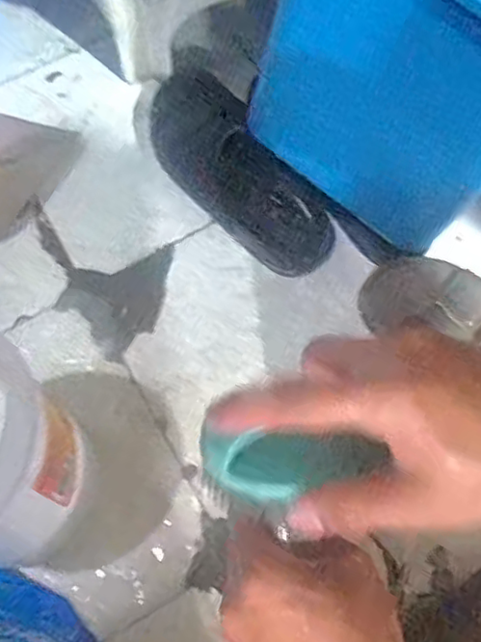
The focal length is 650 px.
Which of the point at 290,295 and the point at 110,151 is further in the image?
the point at 110,151

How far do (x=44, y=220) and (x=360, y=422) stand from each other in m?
0.519

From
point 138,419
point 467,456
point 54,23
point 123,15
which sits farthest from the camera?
point 54,23

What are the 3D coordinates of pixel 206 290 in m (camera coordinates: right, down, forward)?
(-0.034, -0.031, 0.654)

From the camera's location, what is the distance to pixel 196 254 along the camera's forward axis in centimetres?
66.6

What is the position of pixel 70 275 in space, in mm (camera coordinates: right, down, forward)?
(-172, -47, 667)

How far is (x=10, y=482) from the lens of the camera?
0.556 metres

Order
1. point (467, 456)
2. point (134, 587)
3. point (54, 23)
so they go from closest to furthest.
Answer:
point (467, 456)
point (134, 587)
point (54, 23)

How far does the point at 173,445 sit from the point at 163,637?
0.157 meters

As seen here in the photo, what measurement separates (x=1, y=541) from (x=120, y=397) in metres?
0.155

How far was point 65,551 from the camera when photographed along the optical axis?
0.558 meters

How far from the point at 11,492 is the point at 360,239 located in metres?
0.392

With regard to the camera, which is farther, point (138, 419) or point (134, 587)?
point (138, 419)

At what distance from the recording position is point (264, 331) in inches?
25.01

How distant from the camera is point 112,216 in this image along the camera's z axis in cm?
69.1

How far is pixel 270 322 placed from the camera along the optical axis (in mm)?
638

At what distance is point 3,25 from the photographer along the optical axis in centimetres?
78.4

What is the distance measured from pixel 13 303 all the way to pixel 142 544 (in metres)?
0.264

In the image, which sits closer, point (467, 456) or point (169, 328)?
point (467, 456)

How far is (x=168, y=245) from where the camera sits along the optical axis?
673 mm

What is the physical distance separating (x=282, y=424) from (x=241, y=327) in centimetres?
37.0

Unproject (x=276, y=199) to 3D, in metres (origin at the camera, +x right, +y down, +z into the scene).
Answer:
(0.036, -0.124, 0.659)

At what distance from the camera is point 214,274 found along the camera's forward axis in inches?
25.96
